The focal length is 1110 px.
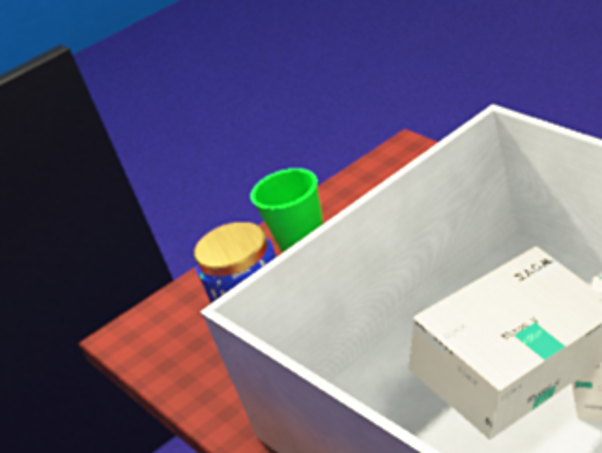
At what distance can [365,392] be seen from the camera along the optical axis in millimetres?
1142

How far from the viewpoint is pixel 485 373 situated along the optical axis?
2.863 feet

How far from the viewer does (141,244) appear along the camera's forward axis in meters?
2.364

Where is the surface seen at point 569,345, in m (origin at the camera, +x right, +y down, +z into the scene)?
(0.221, 0.098, 0.900)

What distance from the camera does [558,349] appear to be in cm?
89.4

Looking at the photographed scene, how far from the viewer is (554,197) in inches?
47.05

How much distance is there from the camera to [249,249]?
4.033 ft

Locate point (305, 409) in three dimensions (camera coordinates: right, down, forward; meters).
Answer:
(0.004, 0.159, 0.975)

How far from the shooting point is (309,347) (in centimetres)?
113.6

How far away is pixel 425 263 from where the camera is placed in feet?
3.957
